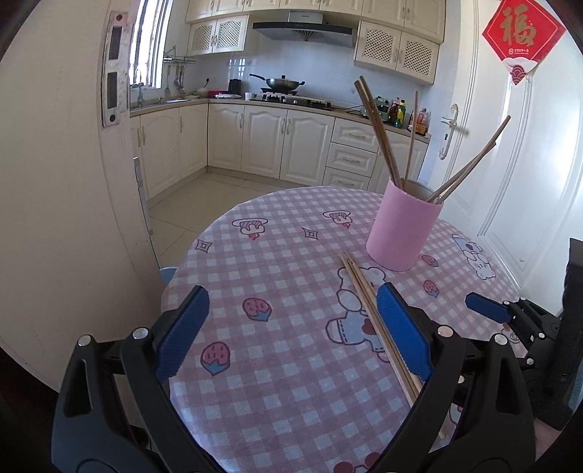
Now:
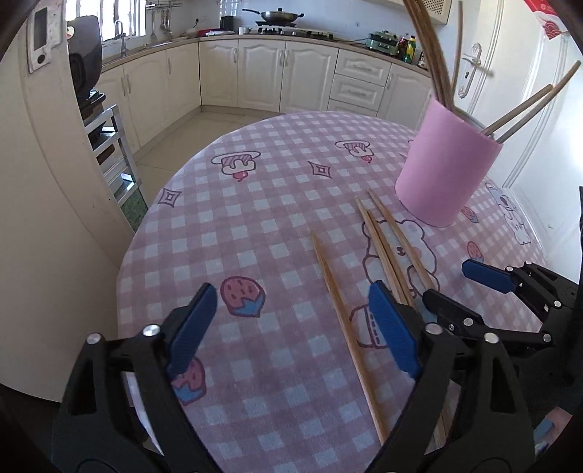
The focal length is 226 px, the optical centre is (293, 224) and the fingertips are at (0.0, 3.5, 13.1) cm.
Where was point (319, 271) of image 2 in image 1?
[307, 297]
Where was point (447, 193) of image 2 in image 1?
[401, 247]
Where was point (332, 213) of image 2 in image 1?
[317, 262]
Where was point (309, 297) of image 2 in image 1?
[300, 312]
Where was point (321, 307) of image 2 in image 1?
[307, 318]
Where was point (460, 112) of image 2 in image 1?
[412, 183]
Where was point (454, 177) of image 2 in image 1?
[403, 234]
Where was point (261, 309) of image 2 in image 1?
[269, 317]
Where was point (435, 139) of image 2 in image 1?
[389, 208]
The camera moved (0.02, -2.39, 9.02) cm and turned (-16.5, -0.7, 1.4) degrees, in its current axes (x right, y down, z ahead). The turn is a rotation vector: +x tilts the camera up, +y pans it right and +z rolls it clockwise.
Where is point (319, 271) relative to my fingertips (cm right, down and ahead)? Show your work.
Match in image 1: (307, 297)
Lens distortion: too large to triangulate
Depth by eye ≈ 15.4 cm
Right of the camera = (x - centre x) * depth / focal length = (319 - 293) * 15.4 / 226 = 1.8 cm
Down from the camera = (y - centre y) * depth / focal length = (271 - 224) * 15.4 / 226 = 3.2 cm
From the fingertips = (right, down, depth) - fingertips = (1.8, 3.2, 15.4) - (0.0, 3.5, 13.1) = (1.8, -0.3, 2.3) cm
Is that point where the fingertips would close? no
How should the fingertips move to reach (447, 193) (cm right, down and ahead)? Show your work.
Match in image 1: (401, 247)
Lens distortion: too large to triangulate
Depth by eye ≈ 16.8 cm
Right of the camera ≈ 14.0 cm
Down from the camera ≈ -2.8 cm
From the fingertips = (right, down, depth) - fingertips = (14.0, -2.8, 16.8) - (0.0, 3.5, 13.1) = (14.0, -6.3, 3.7) cm
Is that point where the fingertips would close? no
